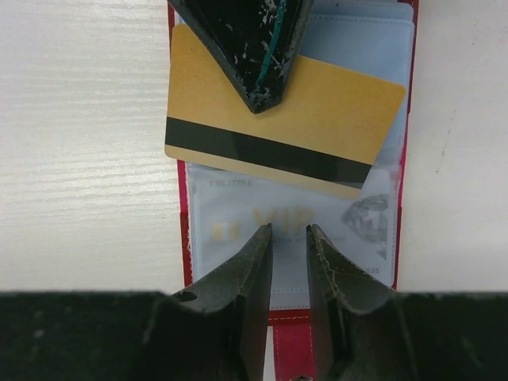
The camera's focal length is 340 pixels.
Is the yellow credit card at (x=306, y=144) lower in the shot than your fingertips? Nope.
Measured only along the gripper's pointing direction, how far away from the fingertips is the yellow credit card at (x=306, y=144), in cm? 1.9 cm.
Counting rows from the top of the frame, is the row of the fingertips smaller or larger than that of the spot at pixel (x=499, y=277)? Smaller.
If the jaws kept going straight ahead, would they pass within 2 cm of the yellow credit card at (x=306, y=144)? Nope.
